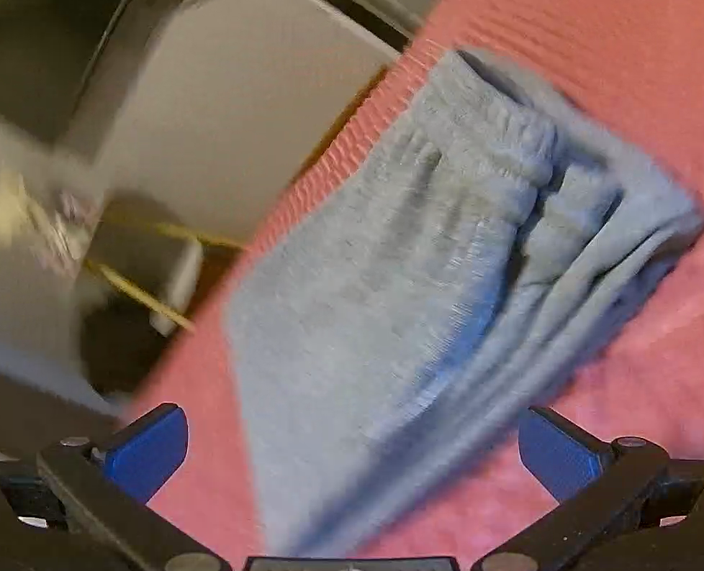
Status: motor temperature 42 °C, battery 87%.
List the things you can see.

A grey-blue garment with a gathered edge, a pinkish-red cloth surface, two gripper fingers with blue pads, and some blurry items in the background.

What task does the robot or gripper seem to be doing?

Handling or folding clothing

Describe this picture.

A gripper with blue pads is held over a soft grey-blue garment lying on a pinkish-red surface, with a blurry, cluttered area off to the left.

Tell me how far it is between the point at column 57, row 127 and the spot at column 57, row 6. (in m) Leave out the unit.

0.45

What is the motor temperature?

42 °C

